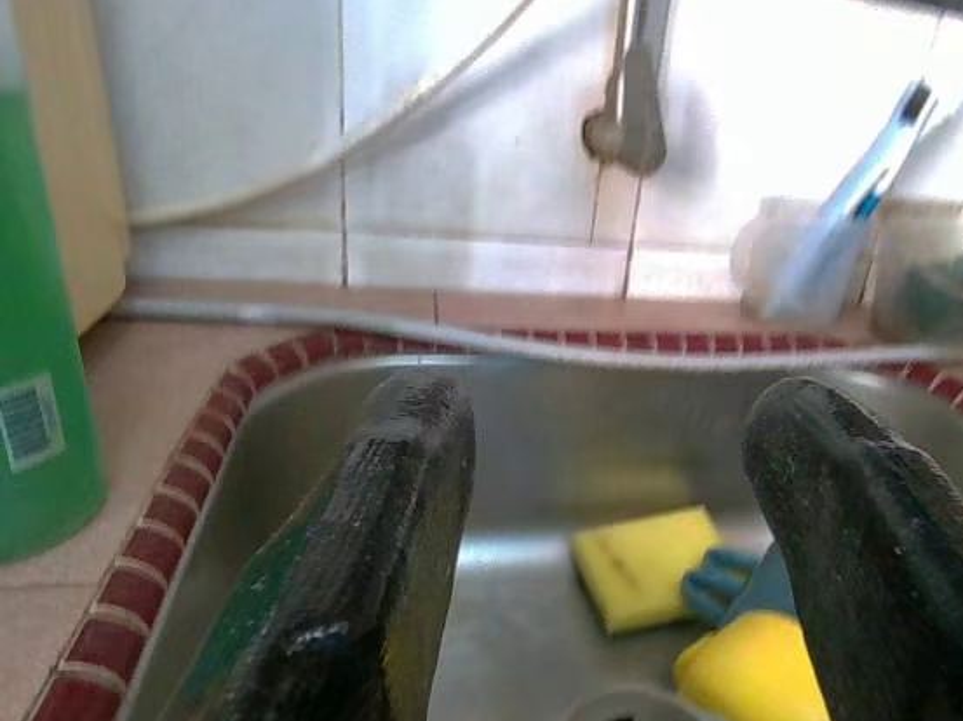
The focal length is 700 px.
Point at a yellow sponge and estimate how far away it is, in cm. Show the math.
Position in the image: (633, 563)
Edge pixels: (587, 584), (700, 560)
Size in the image = √((700 - 587)² + (584 - 560)²) = 116 px
Physical size ≈ 7.4 cm
Depth = focal length × physical size / size in the image = 700 × 7.4 / 116 = 44.7 cm
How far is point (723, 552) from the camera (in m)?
0.432
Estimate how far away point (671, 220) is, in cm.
48.6
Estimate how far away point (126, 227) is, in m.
0.382
